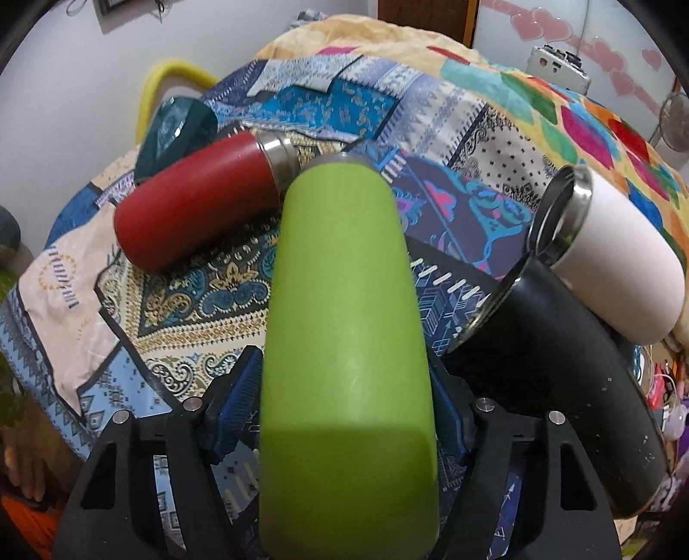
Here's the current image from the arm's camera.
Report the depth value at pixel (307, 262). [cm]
9.4 cm, roughly.
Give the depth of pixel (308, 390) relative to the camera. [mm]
Around 71 mm.
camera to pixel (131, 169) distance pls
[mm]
About 361 mm.
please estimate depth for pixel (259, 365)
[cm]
It's roughly 10.0 cm from the lens.
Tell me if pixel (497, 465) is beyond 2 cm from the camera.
yes
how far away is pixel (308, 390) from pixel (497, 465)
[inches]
It's about 2.2 in.
